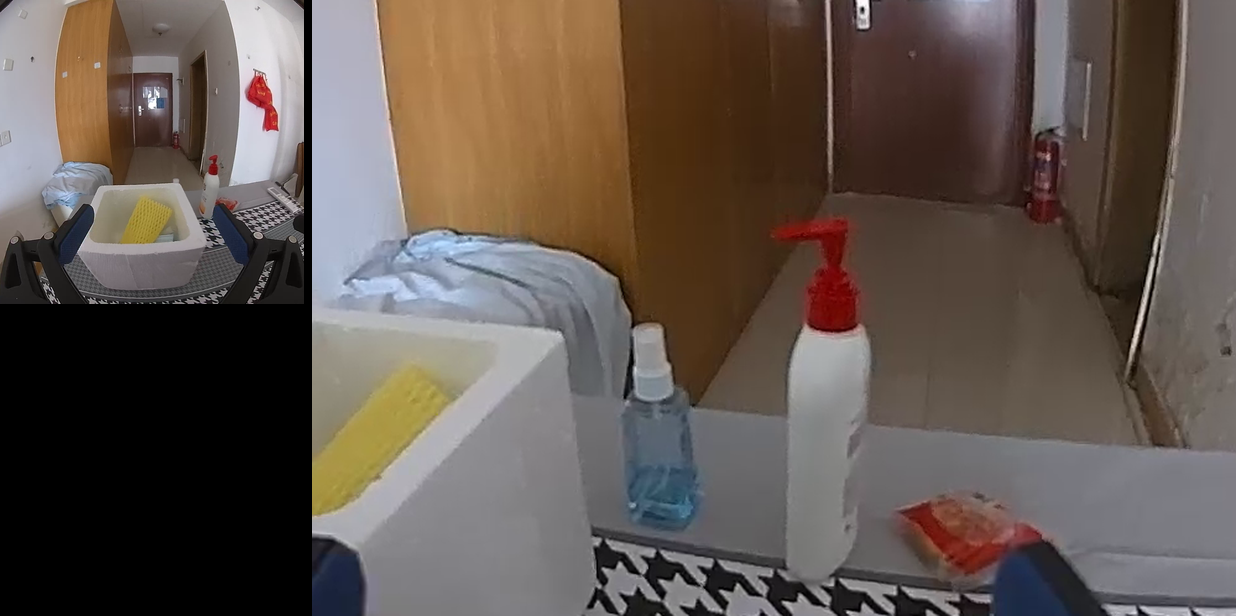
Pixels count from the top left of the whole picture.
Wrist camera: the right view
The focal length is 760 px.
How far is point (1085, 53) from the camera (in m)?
2.686
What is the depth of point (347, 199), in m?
1.492
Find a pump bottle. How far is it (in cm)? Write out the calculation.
Pixel: (828, 408)
Edges: (785, 402), (869, 399)
Span in the image = sqrt((869 - 785)^2 + (402 - 399)^2) = 84 px
Physical span: about 4.3 cm
Depth = focal length * physical span / span in the image = 760 * 4.3 / 84 = 38.9 cm
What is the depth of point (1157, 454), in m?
0.468
